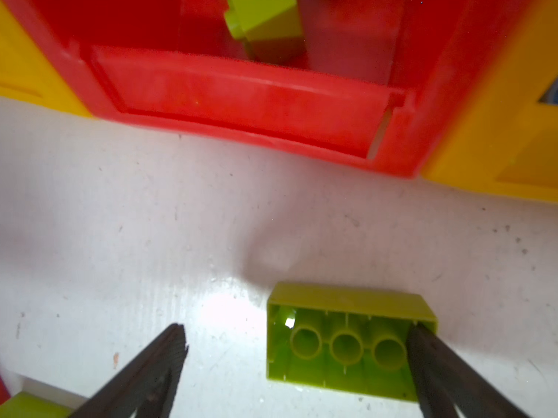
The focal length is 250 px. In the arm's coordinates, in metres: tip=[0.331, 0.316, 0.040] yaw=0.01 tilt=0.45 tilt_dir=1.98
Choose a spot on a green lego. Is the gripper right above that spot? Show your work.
Green lego: pixel (337, 331)
Where the gripper would land: (294, 328)
Gap right in the image ≈ 0.018 m
Gap up in the image ≈ 0.001 m
Image right, in the arm's axes = (cos(yaw), sin(yaw)) = (cos(0.01), sin(0.01)) = (1.000, 0.010)
Image up, in the arm's axes = (-sin(yaw), cos(yaw)) = (-0.010, 1.000)
Move = gap right * image right + gap up * image up = 0.018 * (1.000, 0.010) + 0.001 * (-0.010, 1.000) = (0.018, 0.001) m
Goal = tip + move = (0.331, 0.316) + (0.018, 0.001) = (0.349, 0.317) m
Length of the move = sqrt(0.018^2 + 0.001^2) = 0.018 m
Lined up (within 0.02 m)? 0.018 < 0.02, so yes
